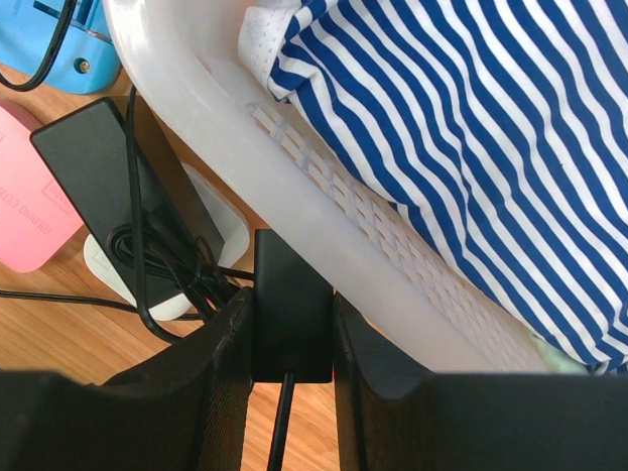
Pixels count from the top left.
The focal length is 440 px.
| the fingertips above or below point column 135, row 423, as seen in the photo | above |
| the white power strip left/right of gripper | left |
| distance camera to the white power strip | 20 cm |
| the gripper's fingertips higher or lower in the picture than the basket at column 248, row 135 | lower |
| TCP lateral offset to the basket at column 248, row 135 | left by 1 cm |
